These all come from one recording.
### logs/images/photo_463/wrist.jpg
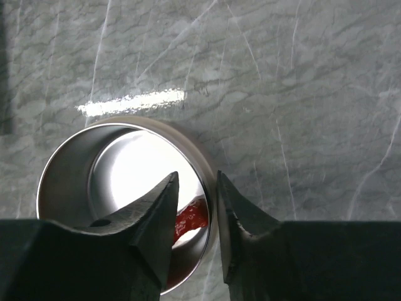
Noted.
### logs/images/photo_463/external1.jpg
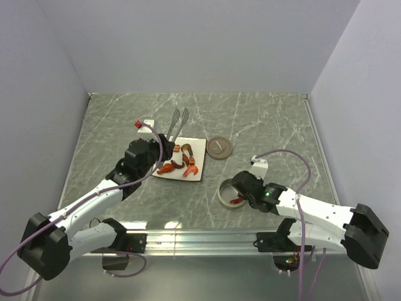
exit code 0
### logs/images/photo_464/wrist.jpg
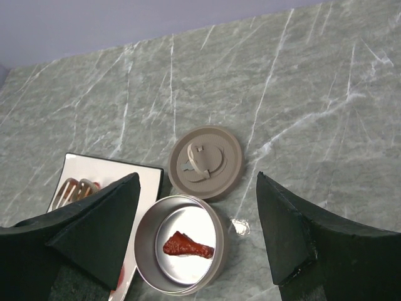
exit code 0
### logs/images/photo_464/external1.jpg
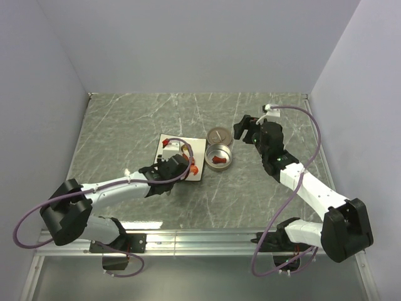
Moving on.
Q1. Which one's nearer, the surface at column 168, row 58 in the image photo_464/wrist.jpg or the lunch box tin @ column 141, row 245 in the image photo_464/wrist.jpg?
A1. the lunch box tin @ column 141, row 245 in the image photo_464/wrist.jpg

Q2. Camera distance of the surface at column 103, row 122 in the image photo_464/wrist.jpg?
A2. 489 mm

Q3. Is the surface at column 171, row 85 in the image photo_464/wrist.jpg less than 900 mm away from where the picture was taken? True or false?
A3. true

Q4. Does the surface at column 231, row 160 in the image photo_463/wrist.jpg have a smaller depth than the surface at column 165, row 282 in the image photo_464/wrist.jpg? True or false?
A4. true

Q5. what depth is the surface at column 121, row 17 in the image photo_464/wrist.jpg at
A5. 509 mm

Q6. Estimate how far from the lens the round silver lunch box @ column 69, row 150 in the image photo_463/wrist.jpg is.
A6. 163 mm

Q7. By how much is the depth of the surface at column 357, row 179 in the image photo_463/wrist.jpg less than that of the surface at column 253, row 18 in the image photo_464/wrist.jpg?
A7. 282 mm

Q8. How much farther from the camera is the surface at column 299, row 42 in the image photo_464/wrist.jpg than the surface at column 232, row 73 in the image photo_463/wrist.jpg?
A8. 223 mm

